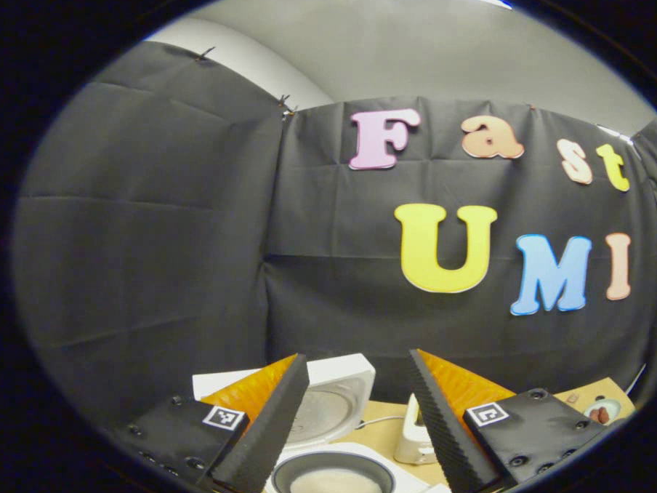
Question: Estimate the distance from the camera to pixel (317, 284). In mm, please. Reply in plain English.
Answer: Roughly 859 mm.

Question: Need depth of pixel (365, 188) from the camera. In mm, please. Reply in plain English.
Answer: 835 mm from the camera.

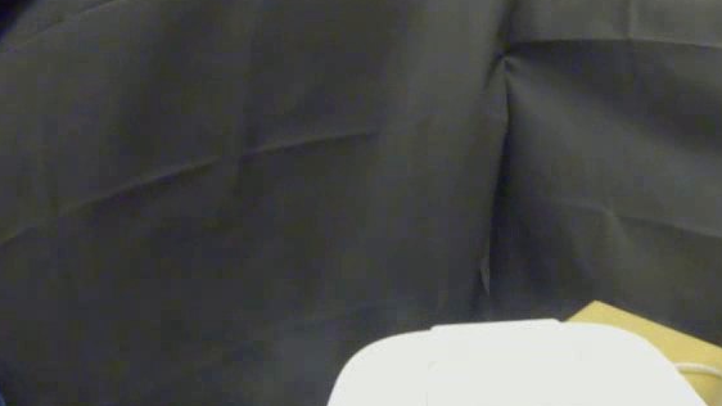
Question: Estimate the distance from the camera to pixel (649, 98). In mm, please. Reply in plain English.
Answer: Roughly 523 mm.

Question: Need depth of pixel (491, 185) from the camera. In mm, please. Reply in plain English.
Answer: 759 mm from the camera.

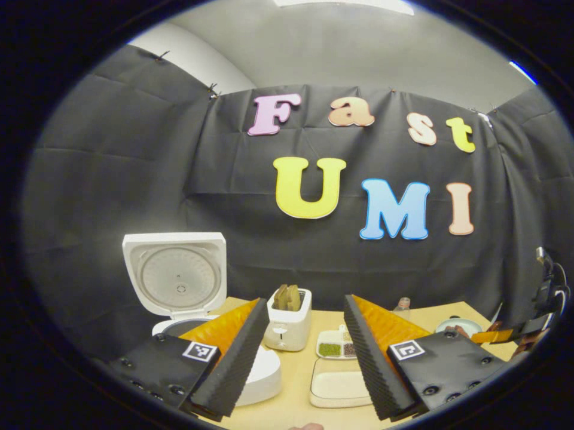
Question: Estimate the distance from the camera to pixel (279, 82). In mm, please. Reply in plain English.
Answer: Roughly 2159 mm.

Question: Need depth of pixel (407, 94) from the camera. In mm, please. Reply in plain English.
Answer: 737 mm from the camera.

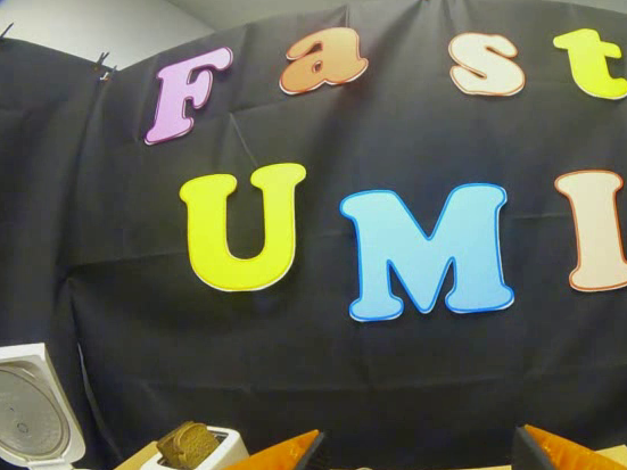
Question: Estimate the distance from the camera to pixel (145, 412). In mm, please. Reply in plain English.
Answer: Roughly 856 mm.

Question: Need depth of pixel (592, 411) from the camera. In mm, please. Reply in plain English.
Answer: 515 mm from the camera.

